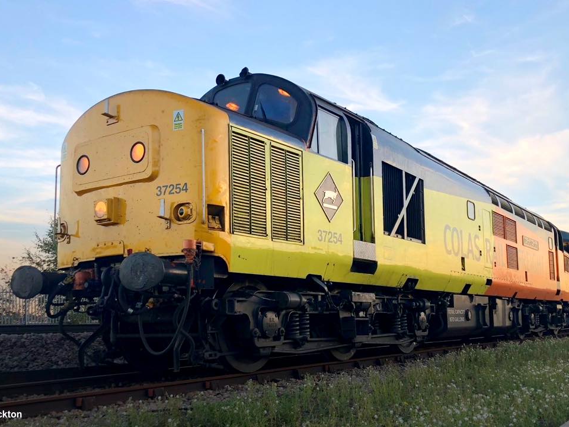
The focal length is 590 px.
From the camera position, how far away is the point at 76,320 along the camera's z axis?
16600 mm

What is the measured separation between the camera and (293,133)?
7753 mm

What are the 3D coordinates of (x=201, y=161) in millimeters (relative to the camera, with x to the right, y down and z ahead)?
(-878, -553, 6387)

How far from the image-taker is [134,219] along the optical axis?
22.4ft

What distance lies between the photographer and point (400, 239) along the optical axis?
360 inches

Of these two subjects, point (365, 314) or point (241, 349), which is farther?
point (365, 314)

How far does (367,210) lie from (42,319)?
35.9ft

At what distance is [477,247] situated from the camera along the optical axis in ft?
39.6

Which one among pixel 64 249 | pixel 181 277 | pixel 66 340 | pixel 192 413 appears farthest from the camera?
pixel 66 340

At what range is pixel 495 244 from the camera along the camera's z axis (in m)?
13.0

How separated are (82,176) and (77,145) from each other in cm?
46

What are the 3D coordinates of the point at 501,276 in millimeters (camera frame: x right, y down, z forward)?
(4812, 1403, 12926)

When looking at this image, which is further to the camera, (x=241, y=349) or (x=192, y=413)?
(x=241, y=349)

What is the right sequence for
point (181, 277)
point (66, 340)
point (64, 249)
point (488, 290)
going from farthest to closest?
1. point (488, 290)
2. point (66, 340)
3. point (64, 249)
4. point (181, 277)

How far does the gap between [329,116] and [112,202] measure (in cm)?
314

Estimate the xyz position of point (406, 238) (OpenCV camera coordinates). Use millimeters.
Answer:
(1944, 402, 9370)

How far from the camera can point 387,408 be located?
5.55 meters

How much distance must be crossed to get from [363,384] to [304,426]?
2.27m

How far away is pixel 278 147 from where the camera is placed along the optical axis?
23.7 feet

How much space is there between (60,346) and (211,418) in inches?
224

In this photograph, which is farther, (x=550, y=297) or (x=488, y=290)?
(x=550, y=297)

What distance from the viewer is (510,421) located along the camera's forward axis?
4.81 m

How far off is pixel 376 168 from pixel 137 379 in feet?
14.3
